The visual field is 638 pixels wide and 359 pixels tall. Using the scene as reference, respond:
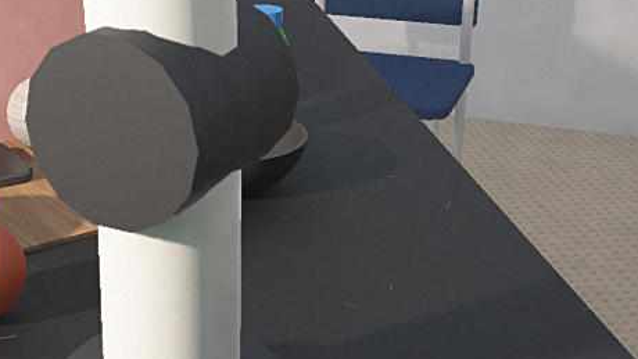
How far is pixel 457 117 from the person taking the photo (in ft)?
9.349

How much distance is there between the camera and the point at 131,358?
0.442m

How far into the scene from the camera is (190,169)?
1.259 feet

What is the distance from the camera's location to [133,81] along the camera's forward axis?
1.251ft

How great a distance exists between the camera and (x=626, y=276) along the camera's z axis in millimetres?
2758

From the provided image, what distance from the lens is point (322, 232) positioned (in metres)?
0.696

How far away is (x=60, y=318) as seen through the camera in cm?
58.1

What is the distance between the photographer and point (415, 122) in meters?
0.900

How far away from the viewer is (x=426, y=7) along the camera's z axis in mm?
2783
